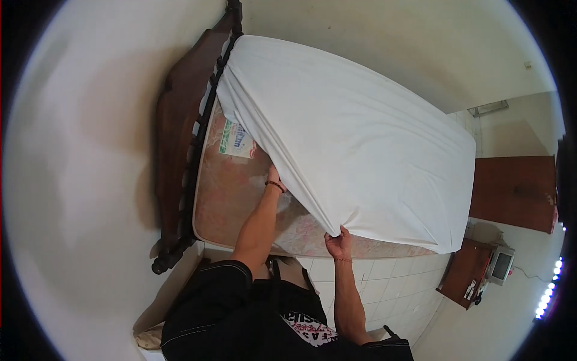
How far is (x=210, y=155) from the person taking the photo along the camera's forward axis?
69.7 cm

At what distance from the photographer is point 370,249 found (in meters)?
0.834

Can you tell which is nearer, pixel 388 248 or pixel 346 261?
pixel 346 261

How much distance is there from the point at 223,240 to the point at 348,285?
516 mm

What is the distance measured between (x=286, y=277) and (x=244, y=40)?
103.2 cm

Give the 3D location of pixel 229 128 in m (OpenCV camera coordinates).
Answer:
(-0.231, -0.216, 0.704)

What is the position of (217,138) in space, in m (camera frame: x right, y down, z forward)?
(-0.281, -0.175, 0.700)

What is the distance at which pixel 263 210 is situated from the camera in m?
0.480

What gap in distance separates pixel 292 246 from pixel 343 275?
32.1cm

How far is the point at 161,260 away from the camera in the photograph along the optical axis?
0.466m

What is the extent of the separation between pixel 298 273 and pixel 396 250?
0.607m

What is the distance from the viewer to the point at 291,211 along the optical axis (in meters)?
0.759

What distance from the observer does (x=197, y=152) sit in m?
0.697

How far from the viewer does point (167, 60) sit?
0.327 meters

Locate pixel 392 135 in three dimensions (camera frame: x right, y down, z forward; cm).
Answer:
(50.2, -22.3, 76.2)

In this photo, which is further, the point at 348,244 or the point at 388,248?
the point at 388,248

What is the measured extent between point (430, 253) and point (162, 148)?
1.569m

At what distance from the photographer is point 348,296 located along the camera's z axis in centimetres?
41.3

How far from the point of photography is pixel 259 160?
2.413 feet

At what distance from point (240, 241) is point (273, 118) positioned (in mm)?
440

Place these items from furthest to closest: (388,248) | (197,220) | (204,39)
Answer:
(388,248) > (197,220) > (204,39)

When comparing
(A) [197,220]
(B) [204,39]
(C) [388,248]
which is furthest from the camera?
(C) [388,248]

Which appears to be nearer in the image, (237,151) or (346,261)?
(346,261)
